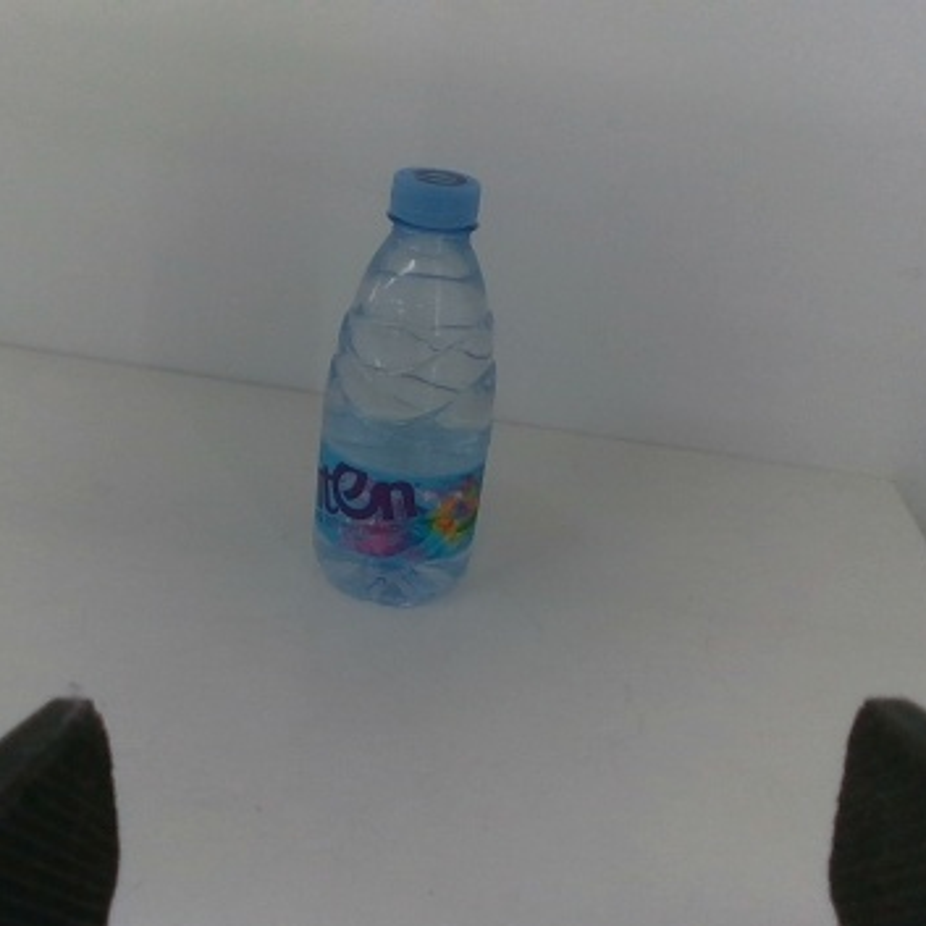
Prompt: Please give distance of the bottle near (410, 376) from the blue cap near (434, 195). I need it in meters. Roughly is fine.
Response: Around 0.06 metres

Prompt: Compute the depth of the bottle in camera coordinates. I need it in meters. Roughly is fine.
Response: Around 0.42 metres

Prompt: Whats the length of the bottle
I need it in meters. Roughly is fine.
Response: Around 0.17 metres

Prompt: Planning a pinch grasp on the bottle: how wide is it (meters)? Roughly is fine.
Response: Around 0.06 metres

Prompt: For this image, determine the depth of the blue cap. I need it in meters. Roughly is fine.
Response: Around 0.40 metres

